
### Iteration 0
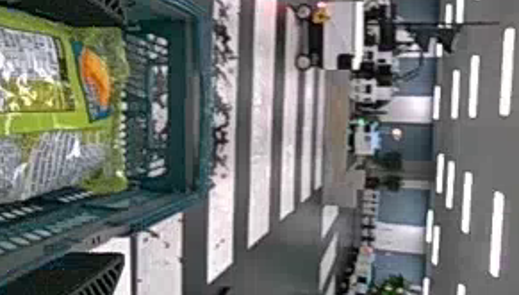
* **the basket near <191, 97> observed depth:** 40 centimeters
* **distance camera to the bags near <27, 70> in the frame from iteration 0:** 27 centimeters
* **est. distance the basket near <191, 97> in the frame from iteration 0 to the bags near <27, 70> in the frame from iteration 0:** 16 centimeters

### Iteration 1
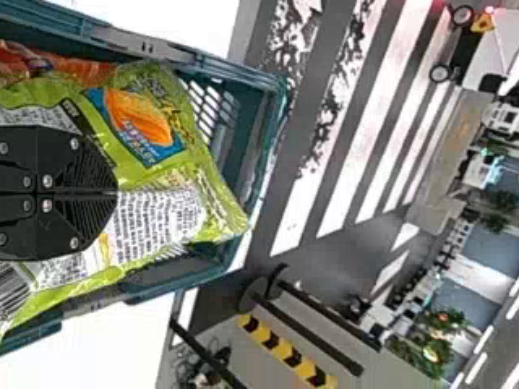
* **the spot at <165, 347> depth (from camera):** 202 centimeters

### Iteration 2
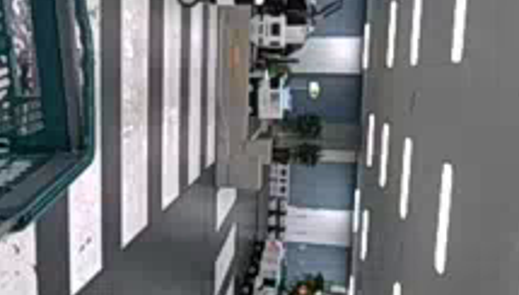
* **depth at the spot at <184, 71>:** 465 centimeters
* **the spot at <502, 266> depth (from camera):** 459 centimeters
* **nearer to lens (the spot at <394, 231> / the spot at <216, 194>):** the spot at <216, 194>
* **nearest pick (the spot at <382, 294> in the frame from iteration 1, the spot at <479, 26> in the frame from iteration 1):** the spot at <479, 26> in the frame from iteration 1
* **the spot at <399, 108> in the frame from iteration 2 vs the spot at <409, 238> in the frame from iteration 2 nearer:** the spot at <409, 238> in the frame from iteration 2
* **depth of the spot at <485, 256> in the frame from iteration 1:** 1239 centimeters
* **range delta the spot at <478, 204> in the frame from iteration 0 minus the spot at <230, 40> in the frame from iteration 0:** 412 centimeters
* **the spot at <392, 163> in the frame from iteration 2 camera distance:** 991 centimeters
